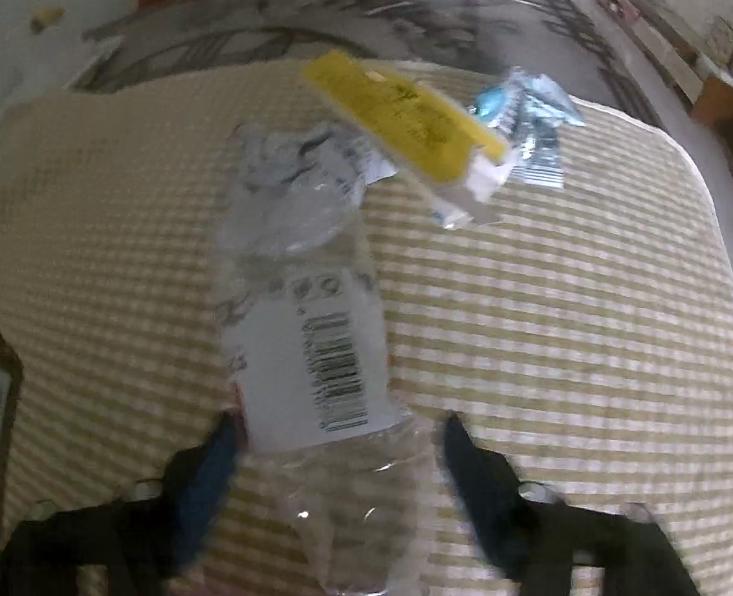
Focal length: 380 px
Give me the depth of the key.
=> I can't tell, because I don't see any key.
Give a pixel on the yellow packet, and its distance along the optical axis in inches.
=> (400, 116), 6.4 inches
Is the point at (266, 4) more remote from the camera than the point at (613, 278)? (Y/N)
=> Y
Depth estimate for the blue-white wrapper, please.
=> 7.5 inches
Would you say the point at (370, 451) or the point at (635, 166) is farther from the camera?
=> the point at (635, 166)
